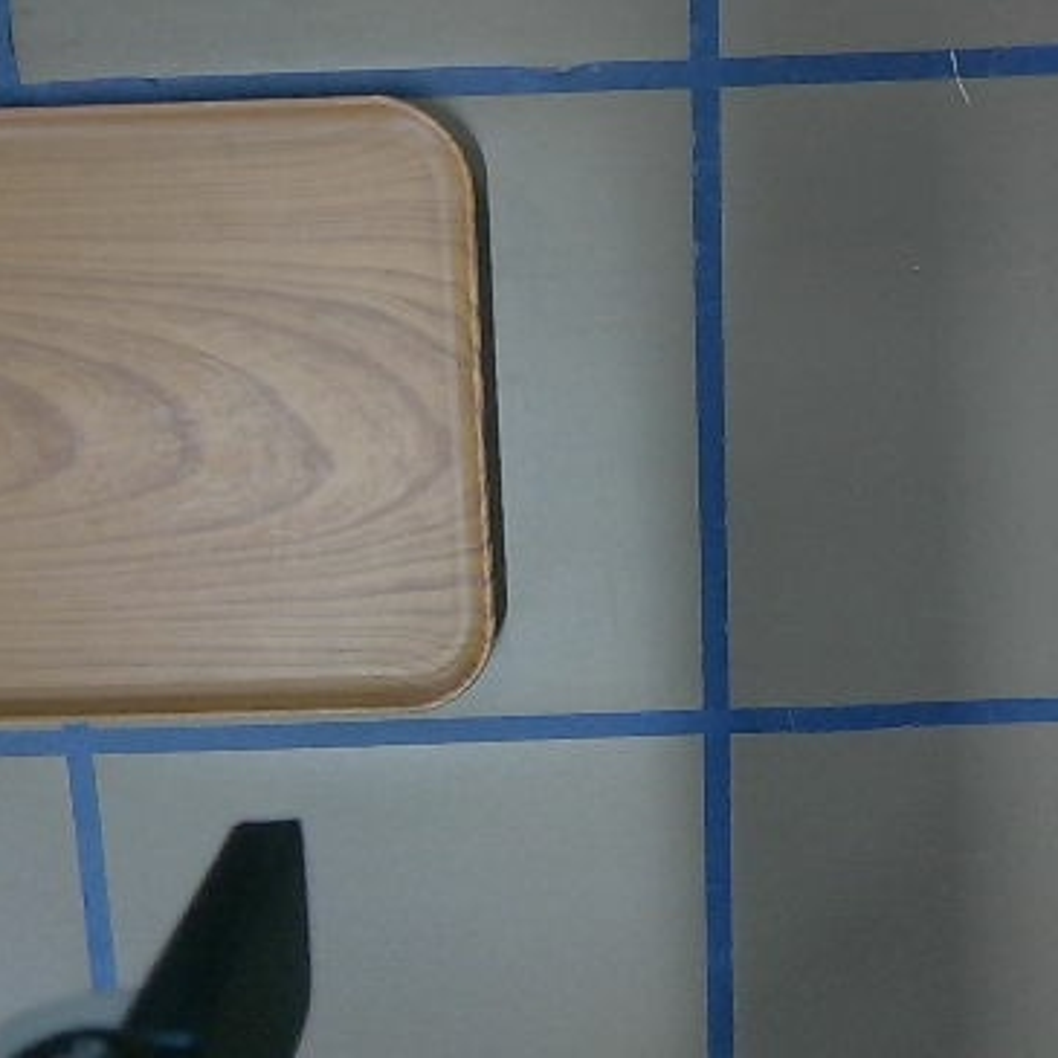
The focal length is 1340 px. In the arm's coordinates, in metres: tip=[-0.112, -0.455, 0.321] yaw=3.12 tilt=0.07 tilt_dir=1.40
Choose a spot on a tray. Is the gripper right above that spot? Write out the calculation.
Tray: at (76, 413)
Going straight down, the gripper lands at: (646, 371)
Gap right in the picture ≈ -0.205 m
Gap up in the picture ≈ -0.013 m
Picture right, in the arm's axes = (cos(yaw), sin(yaw)) = (cos(3.12), sin(3.12)) = (-1.000, 0.022)
Picture up, in the arm's axes = (-sin(yaw), cos(yaw)) = (-0.022, -1.000)
Move = gap right * picture right + gap up * picture up = -0.205 * (-1.000, 0.022) + (-0.013) * (-0.022, -1.000) = (0.205, 0.008) m
Target = tip + move = (-0.112, -0.455) + (0.205, 0.008) = (0.093, -0.447) m
Distance to move = sqrt(0.205^2 + 0.008^2) = 0.205 m
Lined up (within 0.02 m)? 0.205 >= 0.02, so no
